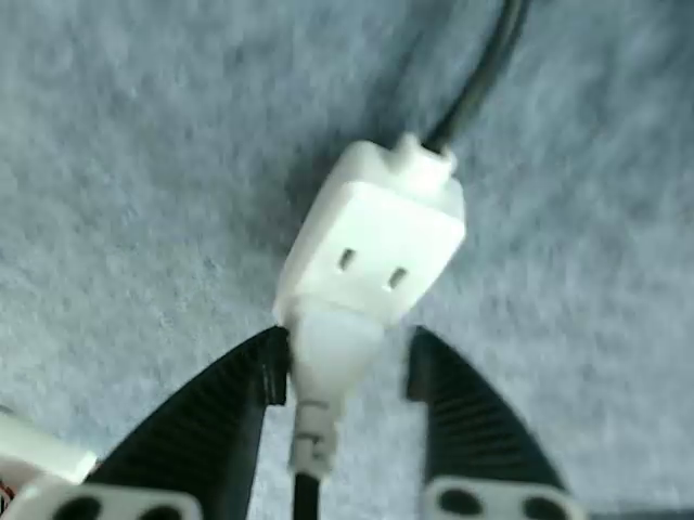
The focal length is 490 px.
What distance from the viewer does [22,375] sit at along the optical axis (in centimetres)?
20.3

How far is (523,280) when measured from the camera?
0.15 meters

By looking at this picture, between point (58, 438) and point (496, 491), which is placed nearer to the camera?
point (496, 491)

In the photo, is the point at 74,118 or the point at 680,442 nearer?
the point at 74,118

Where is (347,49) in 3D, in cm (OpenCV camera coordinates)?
(0.2, -5.0, 11.9)

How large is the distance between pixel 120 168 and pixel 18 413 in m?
0.14

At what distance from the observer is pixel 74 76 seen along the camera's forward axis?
12.7cm

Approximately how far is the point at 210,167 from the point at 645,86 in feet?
0.37

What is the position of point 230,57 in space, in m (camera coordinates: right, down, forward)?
(-0.027, -0.049, 0.121)

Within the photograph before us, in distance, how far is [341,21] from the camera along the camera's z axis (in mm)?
115

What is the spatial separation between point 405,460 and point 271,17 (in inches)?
6.41

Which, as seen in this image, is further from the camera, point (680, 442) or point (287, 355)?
point (680, 442)

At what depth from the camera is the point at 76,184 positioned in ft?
0.48

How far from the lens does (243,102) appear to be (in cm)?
12.8

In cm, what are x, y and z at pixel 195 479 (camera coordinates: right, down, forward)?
(-2.4, 3.6, 8.1)

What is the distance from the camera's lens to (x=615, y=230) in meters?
0.14

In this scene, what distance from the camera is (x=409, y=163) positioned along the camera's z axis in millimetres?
108

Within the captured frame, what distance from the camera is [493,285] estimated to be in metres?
0.15

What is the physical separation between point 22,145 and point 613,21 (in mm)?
155

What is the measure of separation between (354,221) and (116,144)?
0.07 metres

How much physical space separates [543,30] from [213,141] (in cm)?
8.6

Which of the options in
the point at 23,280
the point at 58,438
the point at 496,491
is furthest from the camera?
the point at 58,438

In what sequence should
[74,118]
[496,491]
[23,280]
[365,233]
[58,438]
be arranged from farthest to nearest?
[58,438] > [23,280] > [74,118] > [365,233] > [496,491]
